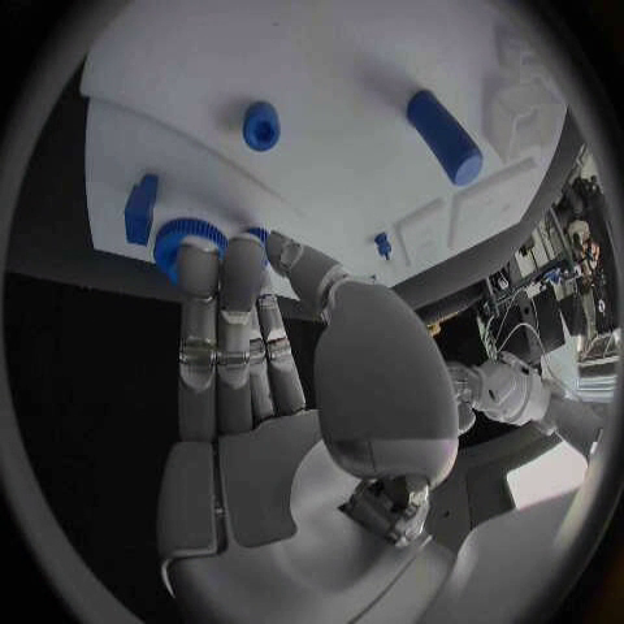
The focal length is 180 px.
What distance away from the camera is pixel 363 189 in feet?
0.339

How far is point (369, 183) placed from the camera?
0.100 metres

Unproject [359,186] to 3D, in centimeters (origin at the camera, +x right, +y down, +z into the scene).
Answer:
(3.4, -6.6, 10.1)

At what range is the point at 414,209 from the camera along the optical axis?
0.423 ft

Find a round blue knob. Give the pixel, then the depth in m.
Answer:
[260,125], 0.045 m

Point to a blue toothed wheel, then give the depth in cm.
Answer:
(169, 248), 9.7 cm

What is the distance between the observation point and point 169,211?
8.3 centimetres

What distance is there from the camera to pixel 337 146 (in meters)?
0.073

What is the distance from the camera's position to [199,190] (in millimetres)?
81

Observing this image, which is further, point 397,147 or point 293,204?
point 293,204

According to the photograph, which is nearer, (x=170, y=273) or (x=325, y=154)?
(x=325, y=154)

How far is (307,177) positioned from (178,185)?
2.96 inches

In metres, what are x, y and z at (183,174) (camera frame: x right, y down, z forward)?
(-0.067, -0.060, 0.069)

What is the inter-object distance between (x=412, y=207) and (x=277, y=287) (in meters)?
0.162

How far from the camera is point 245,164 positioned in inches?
2.74

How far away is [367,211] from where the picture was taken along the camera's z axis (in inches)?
4.91

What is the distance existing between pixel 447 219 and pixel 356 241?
0.106 m

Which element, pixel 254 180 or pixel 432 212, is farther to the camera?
pixel 432 212

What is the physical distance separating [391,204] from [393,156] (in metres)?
0.045
